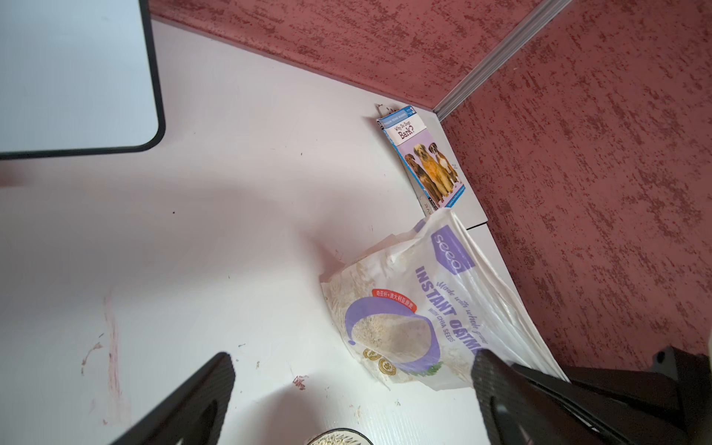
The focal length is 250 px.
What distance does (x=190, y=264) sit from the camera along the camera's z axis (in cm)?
25.5

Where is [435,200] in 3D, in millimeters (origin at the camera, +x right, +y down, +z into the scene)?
(167, -40, 511)

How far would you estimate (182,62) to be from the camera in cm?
34.1

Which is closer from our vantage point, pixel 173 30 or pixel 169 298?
pixel 169 298

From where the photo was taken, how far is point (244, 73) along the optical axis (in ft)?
1.296

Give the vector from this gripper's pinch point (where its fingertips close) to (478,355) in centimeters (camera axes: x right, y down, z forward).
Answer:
(4.6, -0.4, -0.2)

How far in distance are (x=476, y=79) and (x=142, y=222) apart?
806mm

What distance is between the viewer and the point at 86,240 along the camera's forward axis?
21.9 centimetres

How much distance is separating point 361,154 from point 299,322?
1.007 ft

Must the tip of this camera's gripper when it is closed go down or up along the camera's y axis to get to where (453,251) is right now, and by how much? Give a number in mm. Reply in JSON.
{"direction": "up", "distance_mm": 30}

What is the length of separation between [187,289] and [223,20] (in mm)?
401

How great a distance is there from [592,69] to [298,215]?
678 millimetres

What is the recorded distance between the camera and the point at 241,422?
0.754 ft

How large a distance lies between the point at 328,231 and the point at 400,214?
16.8 cm

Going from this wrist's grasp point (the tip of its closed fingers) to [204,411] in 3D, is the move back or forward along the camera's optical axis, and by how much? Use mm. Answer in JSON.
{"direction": "back", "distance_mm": 17}

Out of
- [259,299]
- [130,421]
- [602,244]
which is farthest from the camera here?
[602,244]

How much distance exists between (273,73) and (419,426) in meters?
0.551

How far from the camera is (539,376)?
17.5cm

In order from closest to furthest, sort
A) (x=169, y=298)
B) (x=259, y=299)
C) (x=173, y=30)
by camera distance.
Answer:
(x=169, y=298) → (x=259, y=299) → (x=173, y=30)

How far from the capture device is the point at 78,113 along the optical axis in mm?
186

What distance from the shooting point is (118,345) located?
20.6cm

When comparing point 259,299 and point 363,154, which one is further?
point 363,154

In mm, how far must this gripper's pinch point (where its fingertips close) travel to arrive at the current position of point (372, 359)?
235

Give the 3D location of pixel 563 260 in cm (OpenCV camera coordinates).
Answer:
(49.5, 8.6, 58.8)

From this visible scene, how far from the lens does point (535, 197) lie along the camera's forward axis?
0.625m

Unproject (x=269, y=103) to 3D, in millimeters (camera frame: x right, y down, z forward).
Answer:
(-134, -176, 400)
